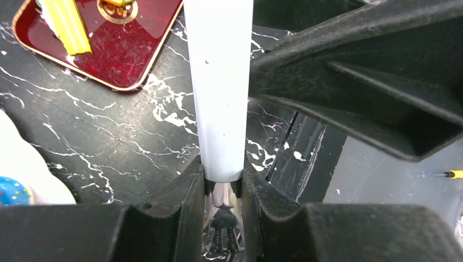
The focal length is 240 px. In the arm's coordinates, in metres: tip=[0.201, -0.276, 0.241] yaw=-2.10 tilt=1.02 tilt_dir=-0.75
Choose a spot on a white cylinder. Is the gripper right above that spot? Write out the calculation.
White cylinder: at (217, 19)
Where the gripper would land: (175, 158)
Offset right in the image ≈ -0.028 m (as if seen from straight overhead; perspective puts the point's pixel right of the landing spot)
Offset up in the image ≈ 0.045 m
Image right, in the arm's axes = (cos(yaw), sin(yaw)) = (cos(-2.10), sin(-2.10)) = (-0.505, -0.863)
Image up, in the arm's axes = (-sin(yaw), cos(yaw)) = (0.863, -0.505)
Move = offset right × image right + offset up × image up = -0.028 × (-0.505, -0.863) + 0.045 × (0.863, -0.505) = (0.053, 0.001) m
Goal = tip + move = (0.201, -0.276) + (0.053, 0.001) = (0.254, -0.275) m
Distance to move = √(0.053² + 0.001²) = 0.053 m
Lined up (within 0.02 m)? 0.053 ≥ 0.02, so no
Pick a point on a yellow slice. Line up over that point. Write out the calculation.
Yellow slice: at (70, 30)
Where the gripper would land: (175, 158)
Offset right in the image ≈ -0.144 m
Offset up in the image ≈ 0.167 m
Image right, in the arm's axes = (cos(yaw), sin(yaw)) = (cos(-2.10), sin(-2.10)) = (-0.505, -0.863)
Image up, in the arm's axes = (-sin(yaw), cos(yaw)) = (0.863, -0.505)
Move = offset right × image right + offset up × image up = -0.144 × (-0.505, -0.863) + 0.167 × (0.863, -0.505) = (0.217, 0.040) m
Goal = tip + move = (0.201, -0.276) + (0.217, 0.040) = (0.418, -0.236) m
Distance to move = √(0.217² + 0.040²) = 0.221 m
Lined up to begin with (within 0.02 m)? 0.221 ≥ 0.02, so no
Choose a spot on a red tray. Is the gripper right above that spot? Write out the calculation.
Red tray: at (128, 38)
Where the gripper would land: (175, 158)
Offset right in the image ≈ -0.075 m
Offset up in the image ≈ 0.178 m
Image right, in the arm's axes = (cos(yaw), sin(yaw)) = (cos(-2.10), sin(-2.10)) = (-0.505, -0.863)
Image up, in the arm's axes = (-sin(yaw), cos(yaw)) = (0.863, -0.505)
Move = offset right × image right + offset up × image up = -0.075 × (-0.505, -0.863) + 0.178 × (0.863, -0.505) = (0.191, -0.025) m
Goal = tip + move = (0.201, -0.276) + (0.191, -0.025) = (0.392, -0.301) m
Distance to move = √(0.191² + (-0.025)²) = 0.193 m
Lined up (within 0.02 m)? 0.193 ≥ 0.02, so no
